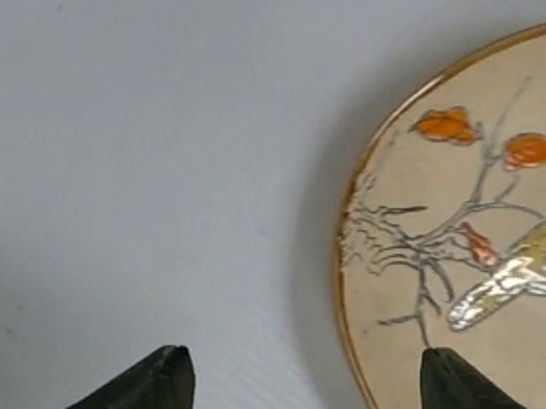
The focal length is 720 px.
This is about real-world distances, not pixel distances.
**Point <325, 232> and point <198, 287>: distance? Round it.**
5cm

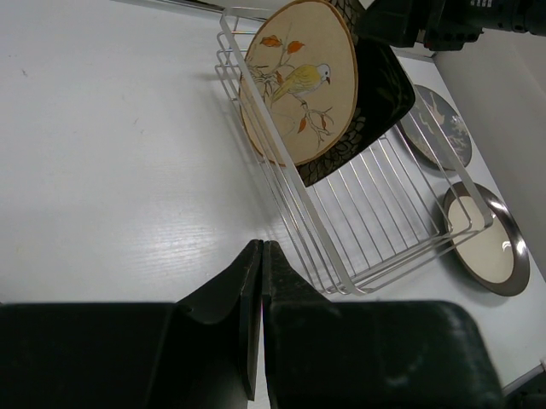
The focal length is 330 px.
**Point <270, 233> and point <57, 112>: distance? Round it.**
30cm

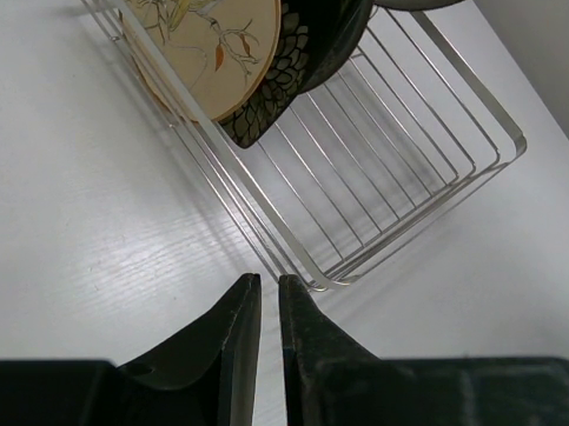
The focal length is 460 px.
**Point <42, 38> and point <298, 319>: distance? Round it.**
46cm

